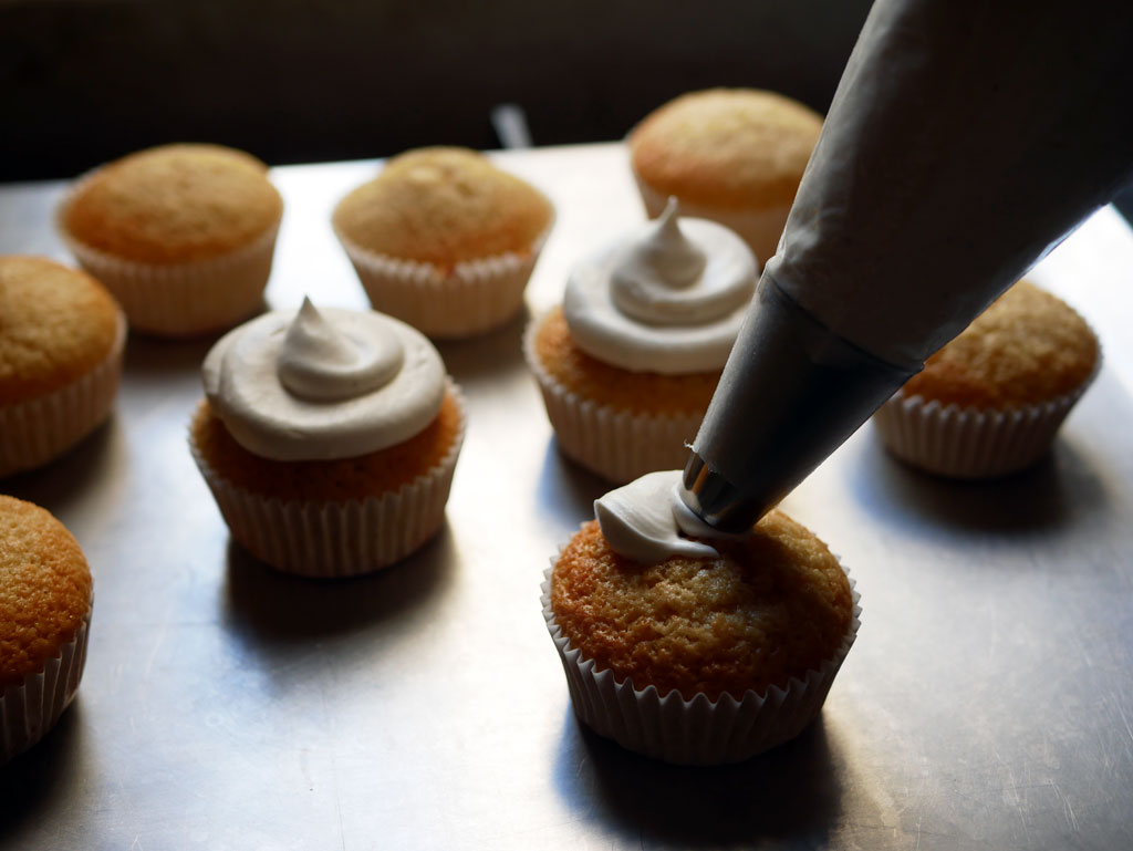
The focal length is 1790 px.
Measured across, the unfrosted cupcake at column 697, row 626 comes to 0.068 m.
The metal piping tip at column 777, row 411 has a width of 0.027 m.
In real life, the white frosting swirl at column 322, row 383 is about 0.060 m long.
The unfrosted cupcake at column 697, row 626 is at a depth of 0.397 m.
